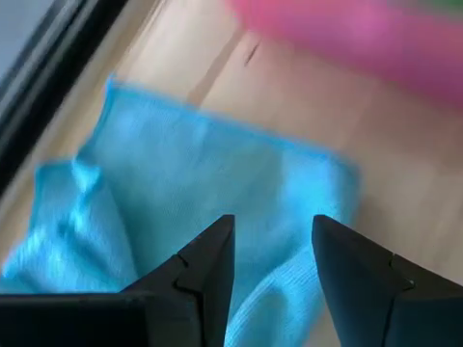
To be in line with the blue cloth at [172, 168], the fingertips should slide 2.2in left.
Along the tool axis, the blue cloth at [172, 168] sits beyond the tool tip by 3.0in.
